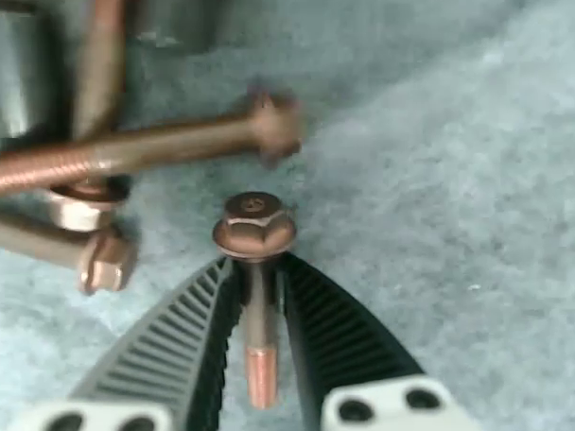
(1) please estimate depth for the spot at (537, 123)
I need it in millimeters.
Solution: It's roughly 112 mm from the lens.
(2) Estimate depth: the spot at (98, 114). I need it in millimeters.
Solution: Looks like 108 mm.
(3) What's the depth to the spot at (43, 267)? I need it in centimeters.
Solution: 13.4 cm or so.
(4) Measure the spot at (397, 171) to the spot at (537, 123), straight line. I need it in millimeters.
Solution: Somewhere around 38 mm.
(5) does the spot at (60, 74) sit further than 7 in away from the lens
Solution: No
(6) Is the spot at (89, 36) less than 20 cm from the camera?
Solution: Yes
